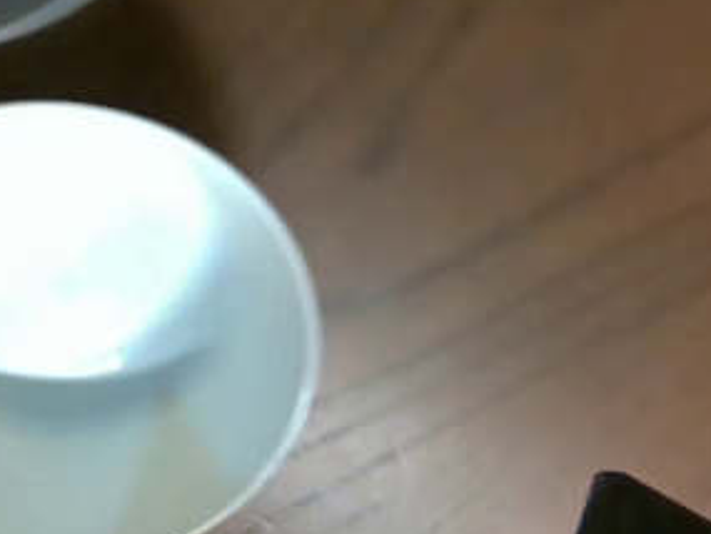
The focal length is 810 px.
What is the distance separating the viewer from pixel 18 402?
0.707ft

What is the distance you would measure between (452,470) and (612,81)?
5.05 inches

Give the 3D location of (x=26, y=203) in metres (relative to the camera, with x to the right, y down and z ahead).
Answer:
(-0.086, -0.016, 0.199)

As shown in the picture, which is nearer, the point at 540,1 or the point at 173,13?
the point at 173,13

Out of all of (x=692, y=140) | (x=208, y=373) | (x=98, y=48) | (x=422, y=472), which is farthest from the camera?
(x=422, y=472)

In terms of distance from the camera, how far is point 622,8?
0.758 feet

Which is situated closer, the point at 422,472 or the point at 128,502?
the point at 128,502

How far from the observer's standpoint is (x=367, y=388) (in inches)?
10.04

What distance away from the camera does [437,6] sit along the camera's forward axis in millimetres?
216

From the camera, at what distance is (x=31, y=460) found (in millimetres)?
207

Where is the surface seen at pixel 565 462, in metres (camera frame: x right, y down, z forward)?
(0.066, 0.064, 0.287)

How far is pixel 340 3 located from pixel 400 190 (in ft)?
0.18

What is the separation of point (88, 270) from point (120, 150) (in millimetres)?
35

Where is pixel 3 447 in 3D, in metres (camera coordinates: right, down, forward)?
(-0.094, 0.049, 0.206)

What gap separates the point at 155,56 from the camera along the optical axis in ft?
0.65

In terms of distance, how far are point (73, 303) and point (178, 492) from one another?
58 mm

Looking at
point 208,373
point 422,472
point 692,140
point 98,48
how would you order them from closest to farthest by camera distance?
point 98,48, point 208,373, point 692,140, point 422,472

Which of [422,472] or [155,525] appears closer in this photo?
[155,525]

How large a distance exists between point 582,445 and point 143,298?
0.15 m

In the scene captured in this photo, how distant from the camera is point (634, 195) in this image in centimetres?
25.5

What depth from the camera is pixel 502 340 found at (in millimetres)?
262

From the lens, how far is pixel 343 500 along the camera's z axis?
0.27 meters

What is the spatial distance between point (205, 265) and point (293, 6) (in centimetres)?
7.2
